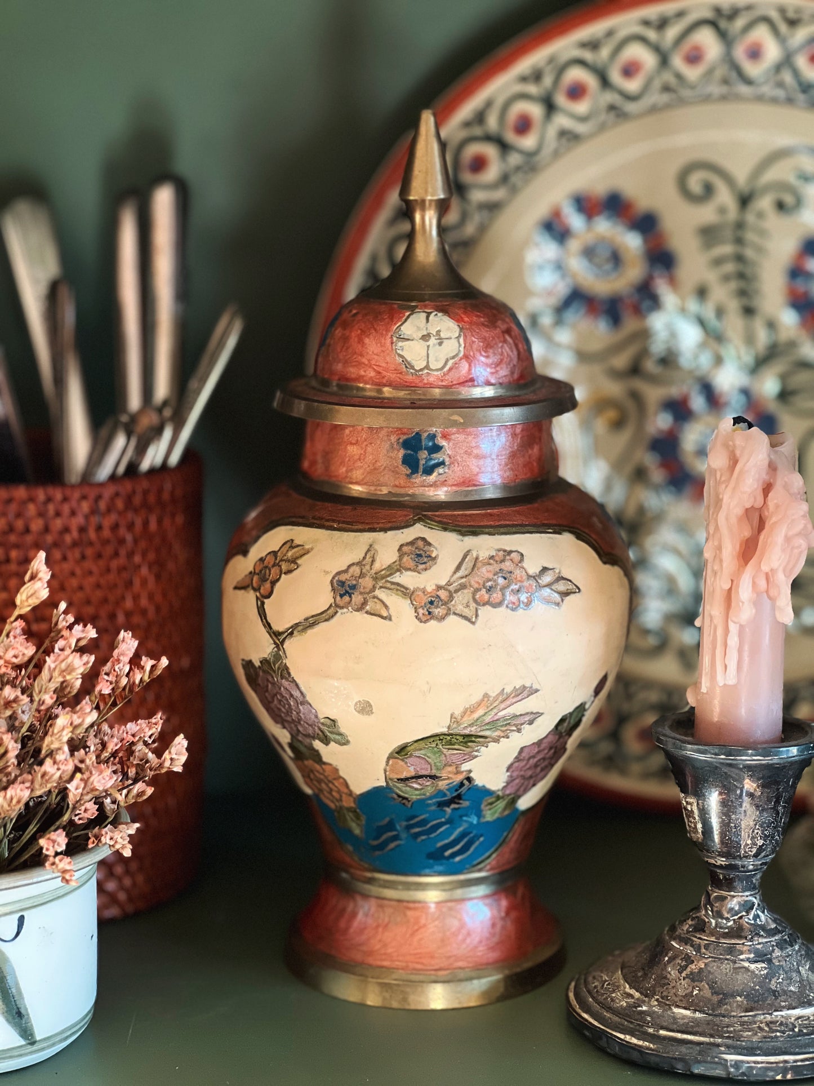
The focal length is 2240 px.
<question>The lidded ginger jar at (425, 626) and point (391, 87): which one is nearer to the camera?</question>
<answer>The lidded ginger jar at (425, 626)</answer>
<question>Give me the direct distance from the brass foot rim at (420, 983) to point (391, 87).</question>
<answer>28.8 centimeters</answer>
<question>Quick one: depth of the jar lid at (425, 336)?</question>
<answer>59.5 centimeters</answer>
